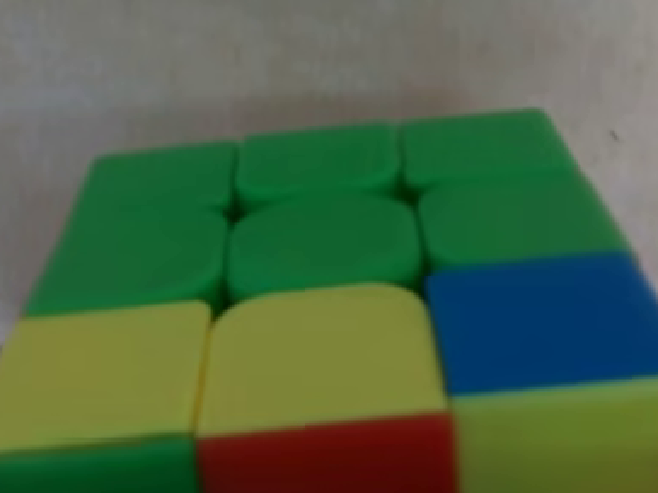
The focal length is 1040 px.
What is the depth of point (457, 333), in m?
0.080
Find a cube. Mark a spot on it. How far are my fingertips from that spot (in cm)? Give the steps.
Where the fingertips would meet: pixel (342, 383), depth ≈ 12.0 cm
Cube: pixel (326, 425), depth ≈ 7.3 cm
Forward = object depth − fingertip depth = 7.3 − 12.0 = -4.7 cm
Right of the fingertips ≈ -0.3 cm
Down from the fingertips ≈ -0.8 cm
Straight-line distance = √(forward² + right² + down²) = √((-4.7)² + (-0.3)² + (-0.8)²) = 4.8 cm
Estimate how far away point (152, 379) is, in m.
0.081
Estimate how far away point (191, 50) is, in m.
0.149
